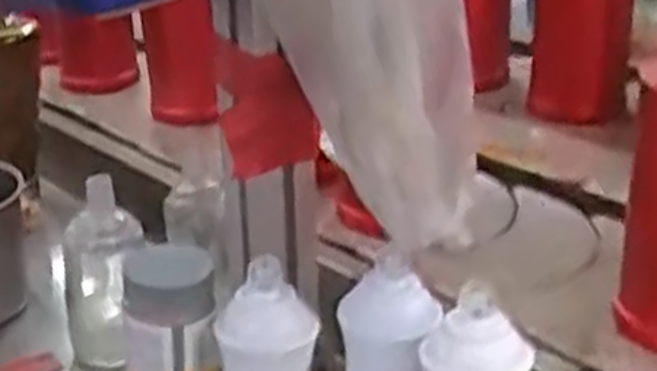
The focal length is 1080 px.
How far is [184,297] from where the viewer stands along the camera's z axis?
0.584m

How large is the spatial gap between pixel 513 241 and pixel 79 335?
1.047ft

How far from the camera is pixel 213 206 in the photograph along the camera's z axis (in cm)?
72.8

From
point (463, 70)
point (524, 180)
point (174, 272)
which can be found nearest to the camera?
point (463, 70)

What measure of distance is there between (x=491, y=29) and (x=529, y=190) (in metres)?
0.305

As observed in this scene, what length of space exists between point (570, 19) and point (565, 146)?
0.447 ft

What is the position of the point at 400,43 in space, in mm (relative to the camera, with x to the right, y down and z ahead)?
(32, -65, 502)

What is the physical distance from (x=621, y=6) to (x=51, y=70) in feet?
1.939

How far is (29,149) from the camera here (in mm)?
937

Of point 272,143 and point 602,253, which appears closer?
point 272,143

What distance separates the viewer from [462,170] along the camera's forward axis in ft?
1.657

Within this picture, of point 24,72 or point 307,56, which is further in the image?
point 24,72

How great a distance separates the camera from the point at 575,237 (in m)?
0.815

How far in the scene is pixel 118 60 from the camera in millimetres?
1186

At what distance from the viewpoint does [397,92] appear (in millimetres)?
512

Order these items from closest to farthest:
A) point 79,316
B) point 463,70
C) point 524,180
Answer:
point 463,70, point 79,316, point 524,180

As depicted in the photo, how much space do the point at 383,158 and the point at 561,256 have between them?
0.302m

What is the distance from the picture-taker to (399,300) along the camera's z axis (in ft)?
1.918

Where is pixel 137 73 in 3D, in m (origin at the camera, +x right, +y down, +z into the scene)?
(-0.213, -0.125, 1.198)

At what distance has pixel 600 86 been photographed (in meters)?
1.029

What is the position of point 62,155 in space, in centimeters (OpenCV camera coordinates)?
(-25.4, -2.9, 101.4)

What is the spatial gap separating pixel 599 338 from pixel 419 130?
234mm
